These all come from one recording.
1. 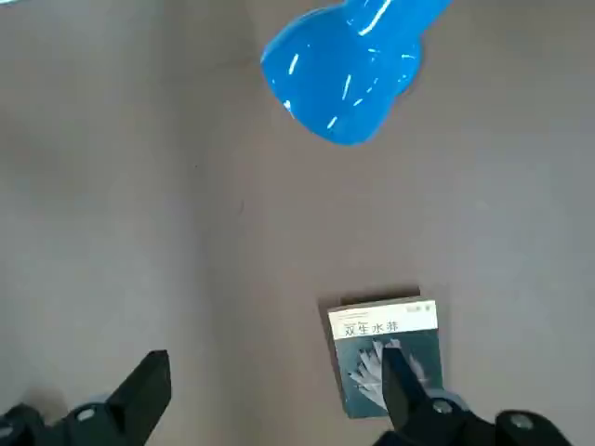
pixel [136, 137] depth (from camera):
59 centimetres.
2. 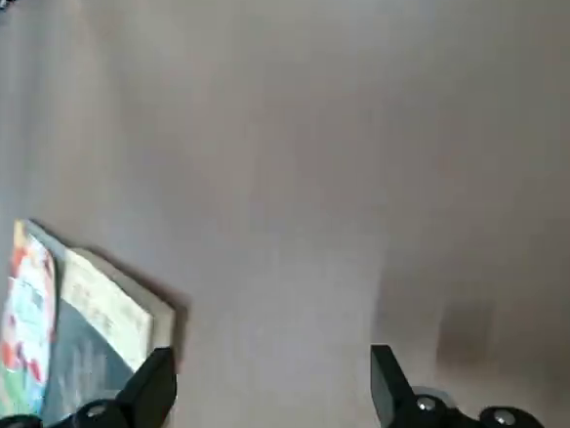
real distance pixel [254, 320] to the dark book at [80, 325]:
20 centimetres.
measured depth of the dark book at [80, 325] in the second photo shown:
34 centimetres.
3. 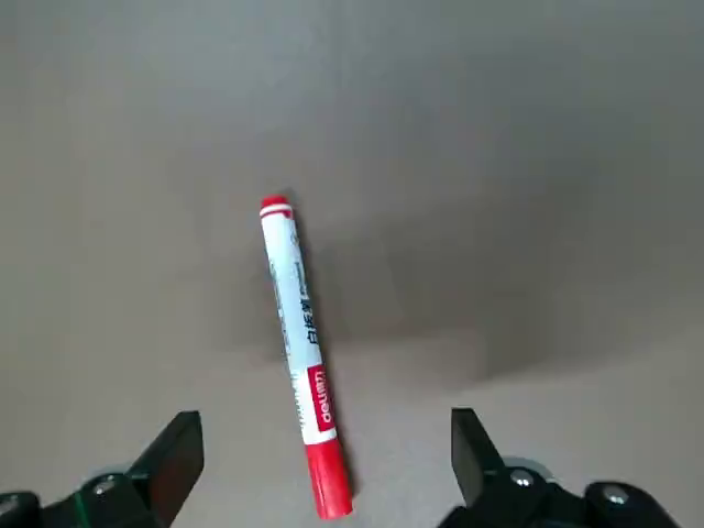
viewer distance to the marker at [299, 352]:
19 centimetres.
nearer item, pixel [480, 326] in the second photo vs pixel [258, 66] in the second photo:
Pixel [480, 326] in the second photo.
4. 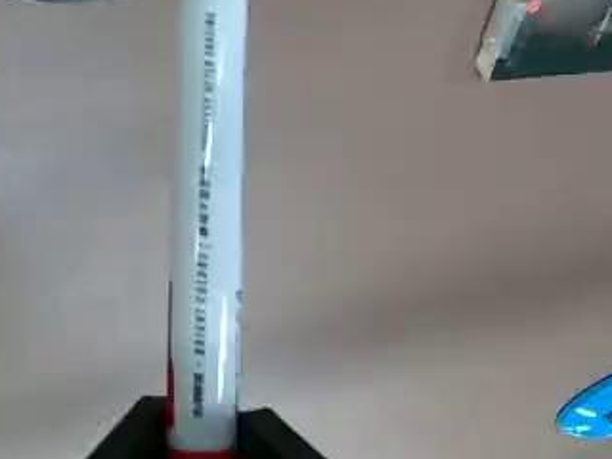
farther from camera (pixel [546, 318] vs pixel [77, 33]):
Pixel [546, 318].
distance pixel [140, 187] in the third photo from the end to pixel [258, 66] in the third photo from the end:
15 centimetres.
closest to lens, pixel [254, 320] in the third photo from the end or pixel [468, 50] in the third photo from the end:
Pixel [468, 50] in the third photo from the end.
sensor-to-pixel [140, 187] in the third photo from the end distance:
31 centimetres.
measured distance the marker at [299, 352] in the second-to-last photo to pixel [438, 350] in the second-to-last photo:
6 centimetres.
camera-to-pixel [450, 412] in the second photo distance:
9 centimetres.
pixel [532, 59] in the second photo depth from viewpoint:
14 centimetres.
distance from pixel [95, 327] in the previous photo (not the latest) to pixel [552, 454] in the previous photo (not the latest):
23 centimetres.
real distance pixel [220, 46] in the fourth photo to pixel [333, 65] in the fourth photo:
27 centimetres.
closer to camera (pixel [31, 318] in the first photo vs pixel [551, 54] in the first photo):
Pixel [551, 54] in the first photo.
